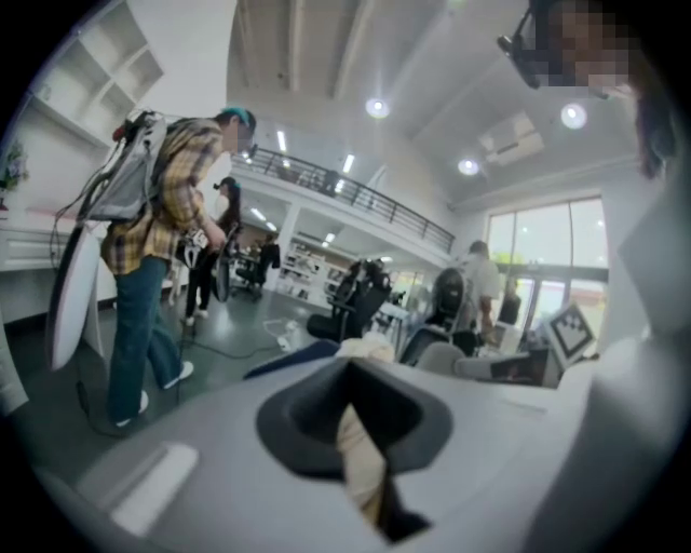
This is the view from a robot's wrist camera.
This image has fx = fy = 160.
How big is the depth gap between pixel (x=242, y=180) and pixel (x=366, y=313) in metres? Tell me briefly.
Pixel (x=242, y=180) sits deeper in the scene than pixel (x=366, y=313), by 1.98 m.
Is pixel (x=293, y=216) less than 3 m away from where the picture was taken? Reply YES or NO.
NO.
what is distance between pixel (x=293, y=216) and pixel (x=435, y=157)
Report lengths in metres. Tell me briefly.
From pixel (x=293, y=216) to pixel (x=435, y=157) it is 4.88 m.
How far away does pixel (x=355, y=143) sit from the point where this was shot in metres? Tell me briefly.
Pixel (x=355, y=143) is at a depth of 4.47 m.
